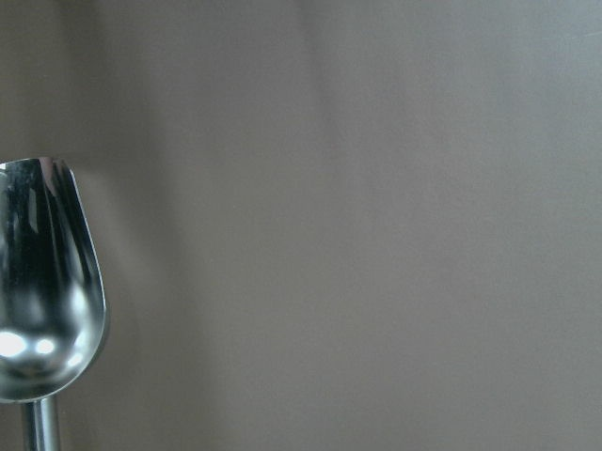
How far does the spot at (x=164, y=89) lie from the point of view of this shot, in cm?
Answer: ~28.7 cm
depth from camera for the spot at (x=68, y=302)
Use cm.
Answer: ~26.8 cm
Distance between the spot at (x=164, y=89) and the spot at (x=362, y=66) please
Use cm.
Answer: ~13.3 cm
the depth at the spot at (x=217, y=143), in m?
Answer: ~0.292 m
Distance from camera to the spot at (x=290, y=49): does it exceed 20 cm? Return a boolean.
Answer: true
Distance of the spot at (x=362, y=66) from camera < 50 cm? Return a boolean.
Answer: true
